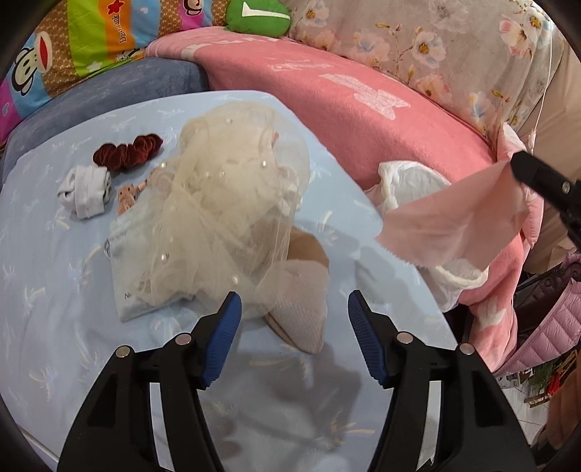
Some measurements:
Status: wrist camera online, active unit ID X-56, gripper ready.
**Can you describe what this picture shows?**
Black gripper fingers reach over a light grey-blue surface with sheer fabric and scrunchies on it, while a pale pink cloth hangs from another black gripper near a white bin and pink bedding.

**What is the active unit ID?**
X-56

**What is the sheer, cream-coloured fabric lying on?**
It is lying on the light grey-blue surface, partly over some other cloth.

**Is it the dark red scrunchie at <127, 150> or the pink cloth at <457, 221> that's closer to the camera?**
The pink cloth.

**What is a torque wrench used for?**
It is used to tighten a nut or bolt to a set amount of turning force.

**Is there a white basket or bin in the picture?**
Yes, there is.

